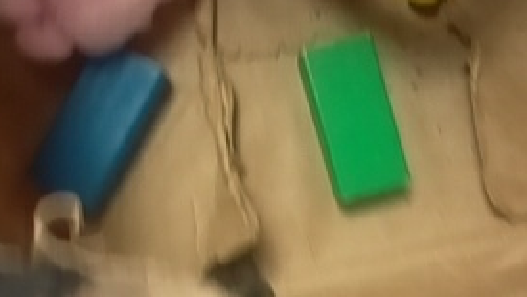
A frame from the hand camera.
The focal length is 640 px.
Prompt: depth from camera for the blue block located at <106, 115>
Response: 10 inches

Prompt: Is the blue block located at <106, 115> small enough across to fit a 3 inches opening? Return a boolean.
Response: True

